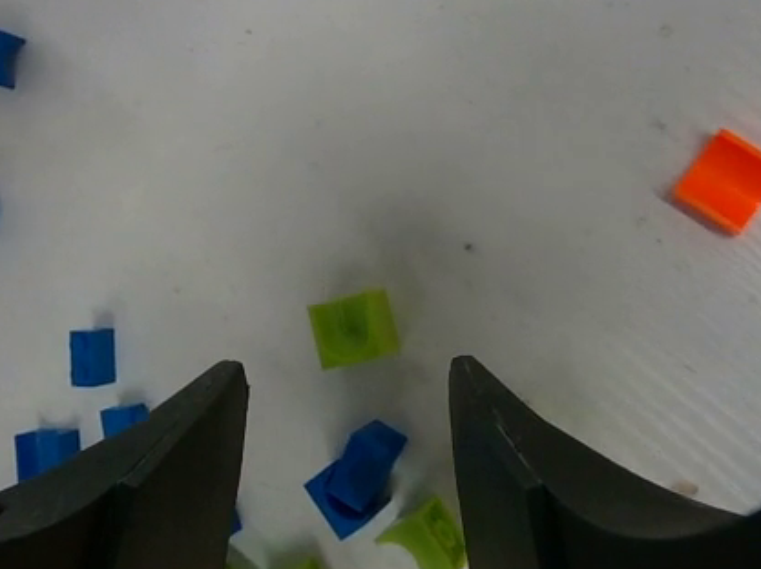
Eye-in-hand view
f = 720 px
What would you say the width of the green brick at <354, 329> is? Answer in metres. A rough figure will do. roughly 0.02 metres
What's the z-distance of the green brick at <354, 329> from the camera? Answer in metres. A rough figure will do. Roughly 0.17 metres.
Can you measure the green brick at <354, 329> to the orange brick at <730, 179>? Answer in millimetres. It comes to 87 millimetres.
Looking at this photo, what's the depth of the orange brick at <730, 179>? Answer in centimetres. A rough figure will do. About 15 centimetres.
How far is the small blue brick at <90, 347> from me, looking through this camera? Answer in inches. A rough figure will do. Maybe 8 inches.
